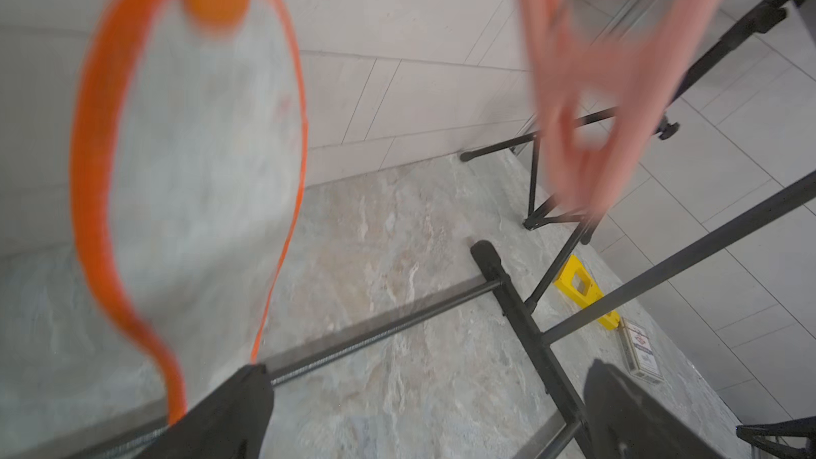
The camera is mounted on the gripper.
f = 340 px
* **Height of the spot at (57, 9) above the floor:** 7.9 inches
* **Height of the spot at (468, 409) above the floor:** 0.0 inches
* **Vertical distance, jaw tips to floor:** 10.6 inches
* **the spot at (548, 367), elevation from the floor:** 0.7 inches
